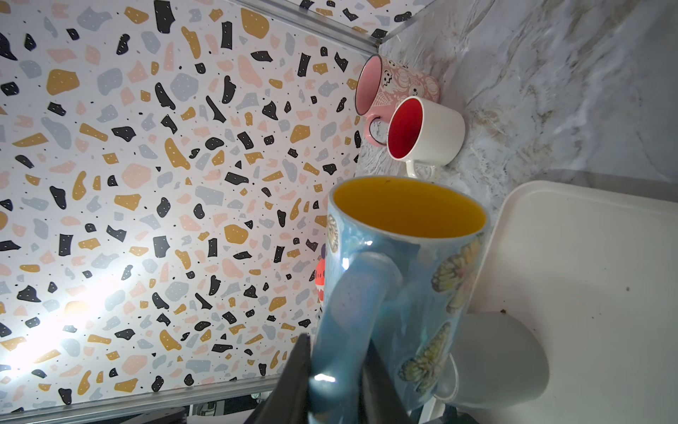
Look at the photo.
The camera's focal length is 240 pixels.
What is the distance between the camera and the pale mug located at [502, 359]?
Answer:
The range from the camera to the pale mug located at [502, 359] is 8.3 in.
How far apart are the spot at [76, 236] and the spot at [302, 190] in real space, point to point?
Answer:
Between the spot at [76, 236] and the spot at [302, 190], the distance is 21.9 in.
Tell which is farther away: the spot at [302, 190] or the spot at [312, 400].
Answer:
As for the spot at [302, 190] and the spot at [312, 400], the farther away is the spot at [302, 190].
If I'm looking through this camera, how far away is the spot at [601, 190]?
Answer:
The camera is separated from the spot at [601, 190] by 7.9 in.
How far is the spot at [162, 114] from where the picture was taken?
Answer:
The spot at [162, 114] appears at a camera distance of 22.0 in.
Work out which of the spot at [417, 119] and the spot at [328, 142] is closer to the camera.
Answer:
Of the spot at [417, 119] and the spot at [328, 142], the shallower in depth is the spot at [417, 119].
What's the as-the-crow-flies distance from the pale mug located at [502, 359] to the spot at [417, 119]?
Answer:
Between the pale mug located at [502, 359] and the spot at [417, 119], the distance is 11.7 in.
